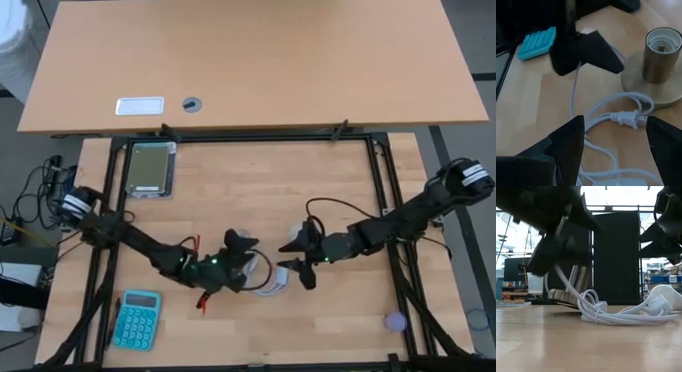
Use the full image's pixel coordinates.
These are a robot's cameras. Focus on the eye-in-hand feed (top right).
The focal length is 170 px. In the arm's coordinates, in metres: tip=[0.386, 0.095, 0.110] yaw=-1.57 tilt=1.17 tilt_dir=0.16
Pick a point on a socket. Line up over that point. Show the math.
Socket: at (658, 70)
Going straight down, the gripper lands at: (644, 179)
Gap right in the image ≈ 0.047 m
Gap up in the image ≈ 0.110 m
Image right, in the arm's axes = (cos(yaw), sin(yaw)) = (cos(-1.57), sin(-1.57)) = (0.001, -1.000)
Image up, in the arm's axes = (-sin(yaw), cos(yaw)) = (1.000, 0.001)
Move = gap right × image right + gap up × image up = 0.047 × (0.001, -1.000) + 0.110 × (1.000, 0.001) = (0.110, -0.047) m
Goal = tip + move = (0.386, 0.095) + (0.110, -0.047) = (0.496, 0.048) m
Distance to move = √(0.110² + (-0.047)²) = 0.120 m
Already lined up (within 0.02 m)? 0.120 ≥ 0.02, so no
